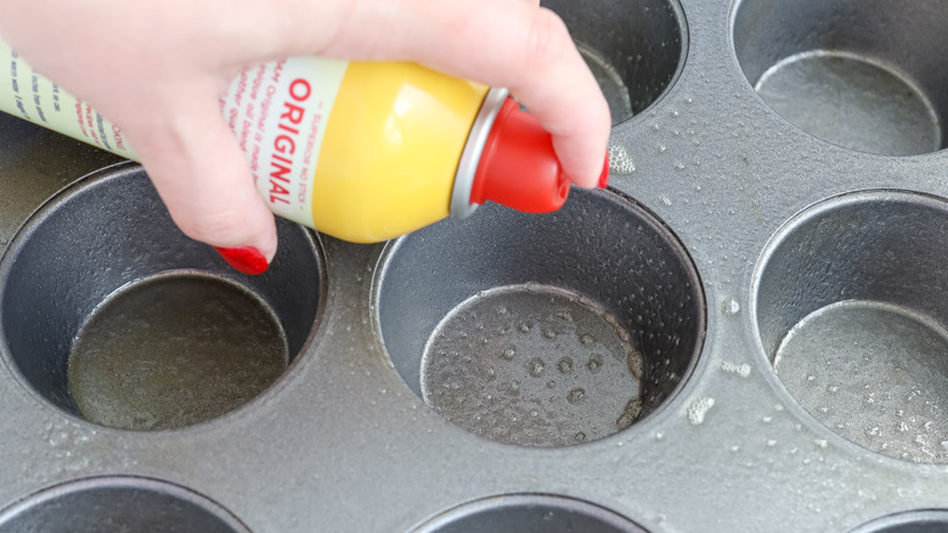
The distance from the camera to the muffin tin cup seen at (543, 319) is 30.3 centimeters.
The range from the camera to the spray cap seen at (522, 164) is 23.1 centimeters.
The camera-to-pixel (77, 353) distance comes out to 29.0 centimeters.
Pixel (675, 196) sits 28.1 centimeters from the camera.
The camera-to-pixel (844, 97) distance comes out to 35.2 centimeters.
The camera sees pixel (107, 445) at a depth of 24.3 centimeters.
